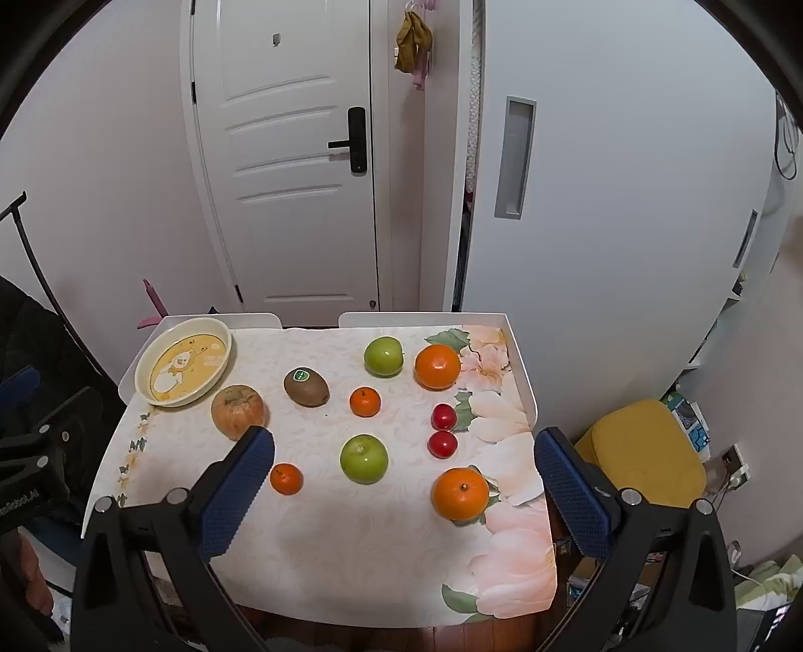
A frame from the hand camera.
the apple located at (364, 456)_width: 0.050 meters
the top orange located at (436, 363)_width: 0.060 meters
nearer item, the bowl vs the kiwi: the kiwi
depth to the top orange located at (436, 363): 0.394 meters
